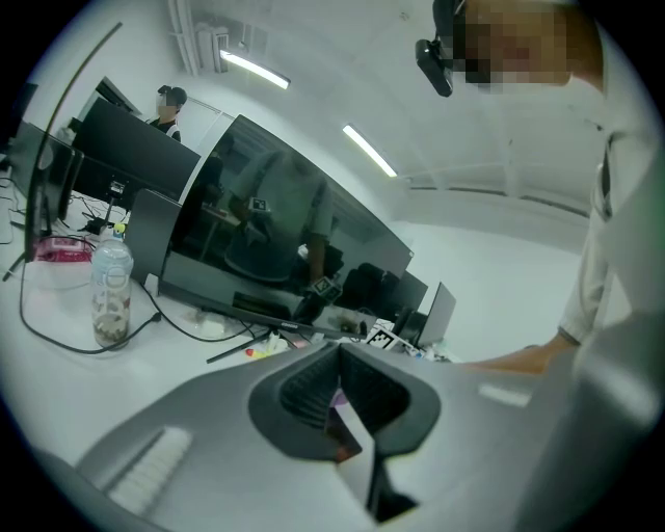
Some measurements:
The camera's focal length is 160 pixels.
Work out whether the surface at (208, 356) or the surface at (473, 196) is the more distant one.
surface at (473, 196)

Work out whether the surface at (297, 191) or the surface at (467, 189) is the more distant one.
surface at (467, 189)

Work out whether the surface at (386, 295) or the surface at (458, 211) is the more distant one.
surface at (458, 211)

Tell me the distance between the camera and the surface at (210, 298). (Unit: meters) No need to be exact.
0.27

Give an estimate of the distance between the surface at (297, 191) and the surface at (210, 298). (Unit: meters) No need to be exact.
0.28

